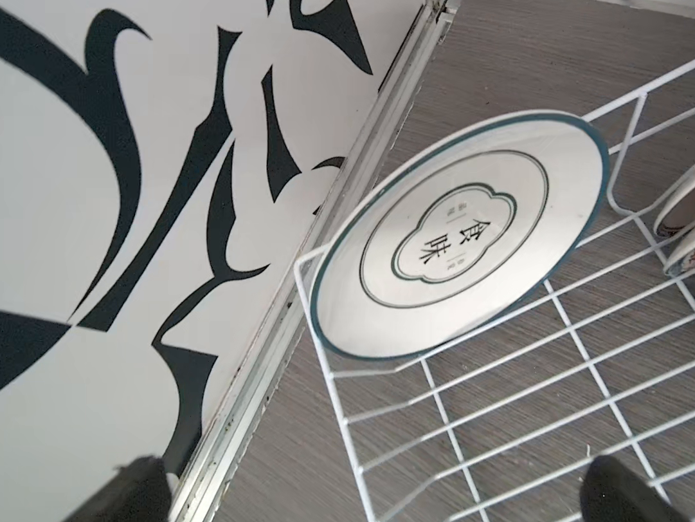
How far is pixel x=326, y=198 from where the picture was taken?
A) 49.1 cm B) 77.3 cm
A)

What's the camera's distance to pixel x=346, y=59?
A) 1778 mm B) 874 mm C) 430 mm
C)

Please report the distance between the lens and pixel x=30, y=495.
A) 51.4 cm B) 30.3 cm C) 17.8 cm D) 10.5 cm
B)

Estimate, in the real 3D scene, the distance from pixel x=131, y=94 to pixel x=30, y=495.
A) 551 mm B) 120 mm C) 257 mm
C)

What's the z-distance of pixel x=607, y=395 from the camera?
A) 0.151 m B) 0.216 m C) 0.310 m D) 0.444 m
C)

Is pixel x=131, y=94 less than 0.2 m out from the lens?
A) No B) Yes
A)

